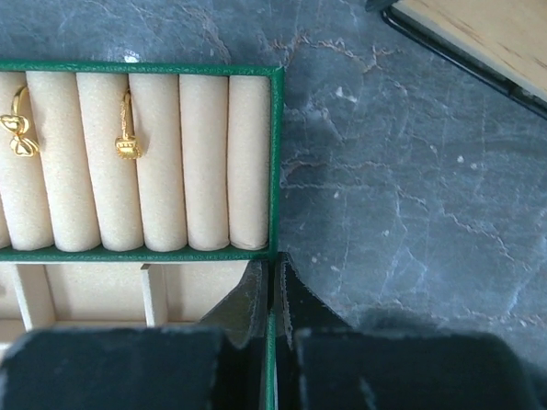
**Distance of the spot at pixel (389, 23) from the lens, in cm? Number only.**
13.1

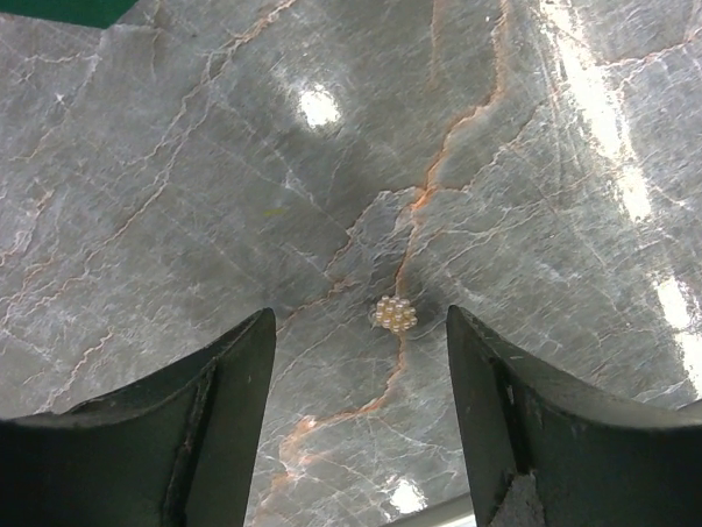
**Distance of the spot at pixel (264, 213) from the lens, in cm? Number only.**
14.3

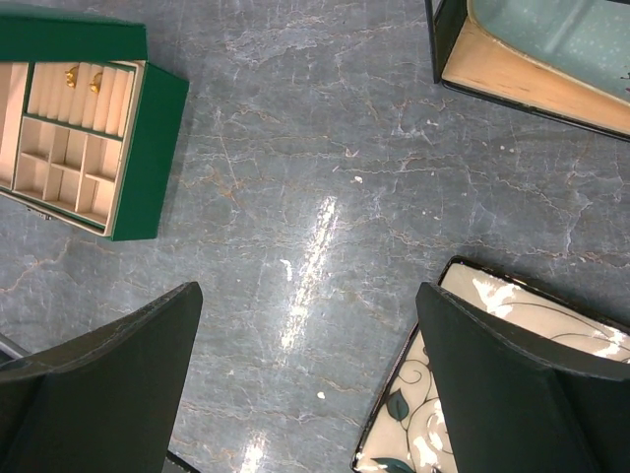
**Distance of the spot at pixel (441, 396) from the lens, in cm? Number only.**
12.3

